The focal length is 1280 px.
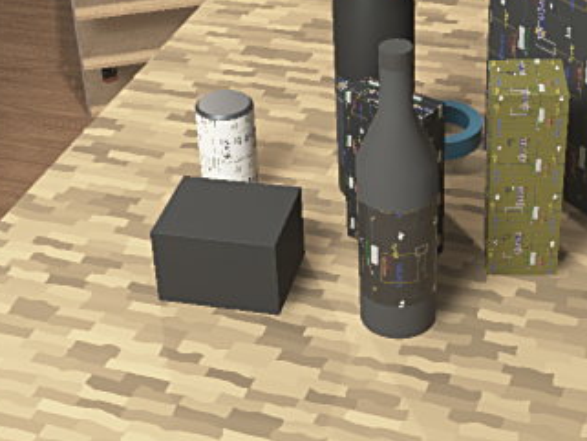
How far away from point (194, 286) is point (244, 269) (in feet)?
0.203

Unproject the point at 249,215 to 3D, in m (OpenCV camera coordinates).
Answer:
(-0.045, -0.006, 1.303)

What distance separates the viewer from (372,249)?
1.220m

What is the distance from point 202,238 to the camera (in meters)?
1.275

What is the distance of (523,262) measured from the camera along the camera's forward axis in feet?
4.375

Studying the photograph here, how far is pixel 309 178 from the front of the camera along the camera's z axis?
151.5 cm

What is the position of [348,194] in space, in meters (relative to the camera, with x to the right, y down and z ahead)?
(0.059, -0.028, 1.382)

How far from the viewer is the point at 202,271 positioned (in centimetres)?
129.9

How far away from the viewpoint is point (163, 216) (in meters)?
1.308

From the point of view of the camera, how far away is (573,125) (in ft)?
4.558

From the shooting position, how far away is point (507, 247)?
1.325m

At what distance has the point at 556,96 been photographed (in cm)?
122.0

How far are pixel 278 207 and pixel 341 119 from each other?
16.5 cm

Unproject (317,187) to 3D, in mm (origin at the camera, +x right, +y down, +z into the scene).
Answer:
(27, -38, 1498)
